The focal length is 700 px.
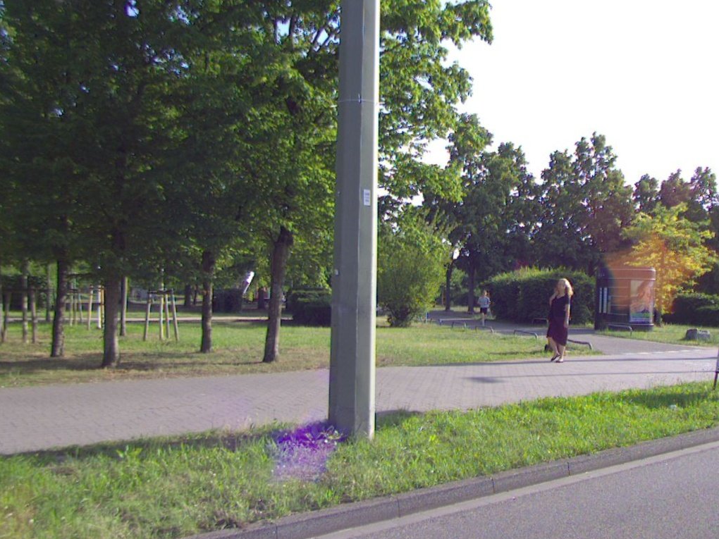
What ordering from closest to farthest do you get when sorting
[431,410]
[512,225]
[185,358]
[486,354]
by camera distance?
[431,410]
[185,358]
[486,354]
[512,225]

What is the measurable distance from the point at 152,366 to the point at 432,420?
5.86 m

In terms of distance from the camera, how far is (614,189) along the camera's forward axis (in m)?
51.5

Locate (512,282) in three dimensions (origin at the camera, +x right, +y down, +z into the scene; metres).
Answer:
(8.16, 0.67, 36.83)

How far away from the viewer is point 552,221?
2019 inches

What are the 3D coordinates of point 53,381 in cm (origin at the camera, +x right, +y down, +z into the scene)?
(-403, 144, 961)

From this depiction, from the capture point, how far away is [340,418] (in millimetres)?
6640

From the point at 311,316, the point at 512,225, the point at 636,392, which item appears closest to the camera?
the point at 636,392

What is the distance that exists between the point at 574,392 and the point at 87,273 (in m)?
7.78

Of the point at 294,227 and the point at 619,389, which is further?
the point at 294,227

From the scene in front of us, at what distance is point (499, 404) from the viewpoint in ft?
27.6

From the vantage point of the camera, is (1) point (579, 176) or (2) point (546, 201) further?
(2) point (546, 201)

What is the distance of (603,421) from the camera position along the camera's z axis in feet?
25.2

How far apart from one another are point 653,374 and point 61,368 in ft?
33.0

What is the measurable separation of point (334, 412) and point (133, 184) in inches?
203

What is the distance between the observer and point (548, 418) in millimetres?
7814

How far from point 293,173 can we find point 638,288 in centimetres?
2150

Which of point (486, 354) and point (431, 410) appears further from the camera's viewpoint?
point (486, 354)

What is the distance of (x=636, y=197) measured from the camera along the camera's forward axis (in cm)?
5259

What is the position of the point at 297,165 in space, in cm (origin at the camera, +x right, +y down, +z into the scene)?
(-91, -152, 1087)

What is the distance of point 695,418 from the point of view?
792 cm

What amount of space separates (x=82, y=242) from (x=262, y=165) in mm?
3442

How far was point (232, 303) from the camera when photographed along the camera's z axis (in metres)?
42.2
